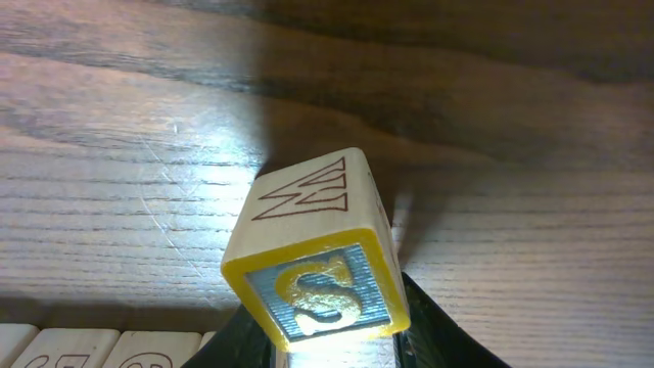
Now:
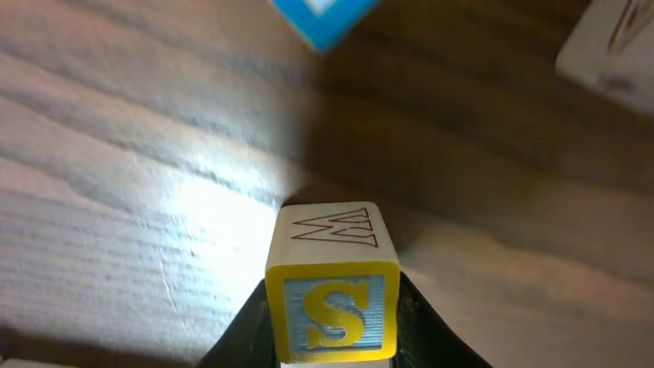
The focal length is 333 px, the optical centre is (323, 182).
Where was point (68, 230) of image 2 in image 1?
[30, 181]
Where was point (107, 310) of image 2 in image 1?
[111, 266]
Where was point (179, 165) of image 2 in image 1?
[112, 62]
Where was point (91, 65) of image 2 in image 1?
out of view
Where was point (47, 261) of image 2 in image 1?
[26, 222]
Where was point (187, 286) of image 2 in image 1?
[183, 224]
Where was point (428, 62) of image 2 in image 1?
out of view
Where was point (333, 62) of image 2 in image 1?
out of view
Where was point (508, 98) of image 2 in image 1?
out of view
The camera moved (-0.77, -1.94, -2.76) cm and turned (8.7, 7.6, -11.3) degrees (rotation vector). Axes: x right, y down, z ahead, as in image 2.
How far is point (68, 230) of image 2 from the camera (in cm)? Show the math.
Same point in image 1: (30, 181)
Lens distortion: small
With the camera's turn undone = (30, 181) rotated by (-8.7, -7.6, 11.3) degrees = (-56, 165)
Disparity in x = -56 − 68 = -124 px
Pixels from centre = -56 − 323 = -379 px
Depth = (focal length × move right − pixels from centre × move ahead) ÷ disparity = (333 × (-0.77) − (-379) × (-2.76)) ÷ (-124) = (-256.41 − 1046.04) ÷ (-124) = -1302.45 ÷ (-124) = 10.5 cm
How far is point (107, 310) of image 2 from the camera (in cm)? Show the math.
Same point in image 1: (111, 266)
Lens distortion: small
With the camera's turn undone = (111, 266) rotated by (-8.7, -7.6, 11.3) degrees = (11, 279)
Disparity in x = 11 − 107 = -96 px
Pixels from centre = 11 − 323 = -312 px
Depth = (focal length × move right − pixels from centre × move ahead) ÷ disparity = (333 × (-0.77) − (-312) × (-2.76)) ÷ (-96) = (-256.41 − 861.12) ÷ (-96) = -1117.53 ÷ (-96) = 11.6 cm
